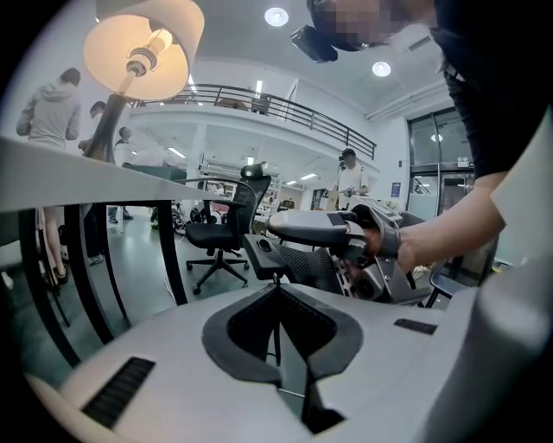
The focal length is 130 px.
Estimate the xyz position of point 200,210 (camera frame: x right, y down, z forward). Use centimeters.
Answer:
(-163.8, -21.6, 261.5)

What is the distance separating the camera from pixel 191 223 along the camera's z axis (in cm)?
113.1

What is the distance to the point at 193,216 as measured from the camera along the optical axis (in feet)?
7.906

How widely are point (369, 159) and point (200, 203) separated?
5031 mm

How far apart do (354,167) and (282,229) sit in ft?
6.754

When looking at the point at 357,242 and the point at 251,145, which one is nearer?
the point at 357,242

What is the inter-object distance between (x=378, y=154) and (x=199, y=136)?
213.65 inches

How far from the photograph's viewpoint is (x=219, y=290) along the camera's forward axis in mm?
952

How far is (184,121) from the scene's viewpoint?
2.175m

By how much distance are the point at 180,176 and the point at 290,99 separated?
184.01 inches

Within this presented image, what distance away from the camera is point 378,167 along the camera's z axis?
3.541 meters

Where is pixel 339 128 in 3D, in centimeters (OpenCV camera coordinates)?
(190.7, -279.5, 325.7)

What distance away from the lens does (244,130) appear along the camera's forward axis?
257.2 cm

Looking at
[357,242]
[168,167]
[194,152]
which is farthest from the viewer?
[194,152]

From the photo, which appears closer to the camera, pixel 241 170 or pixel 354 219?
pixel 354 219

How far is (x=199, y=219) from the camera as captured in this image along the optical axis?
248.2 cm

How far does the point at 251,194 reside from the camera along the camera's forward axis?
1.202 meters
